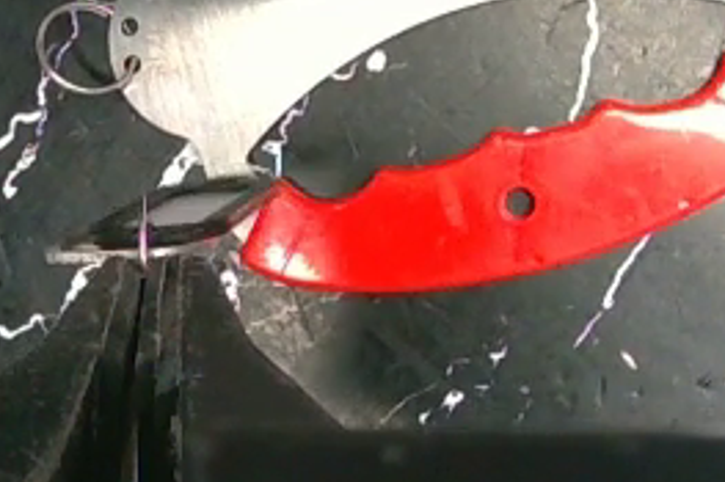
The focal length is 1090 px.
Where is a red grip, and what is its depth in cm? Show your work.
Location: (544, 199)
Opposite edges: (520, 134), (559, 266)
Size in the image = sqrt((559 - 520)^2 + (266 - 134)^2) = 138 px
True size: about 2.8 cm
Distance from the camera = focal length * true size / size in the image = 1090 * 2.8 / 138 = 22.1 cm
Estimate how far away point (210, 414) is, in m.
0.088
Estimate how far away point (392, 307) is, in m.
0.230
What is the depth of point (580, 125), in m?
0.217
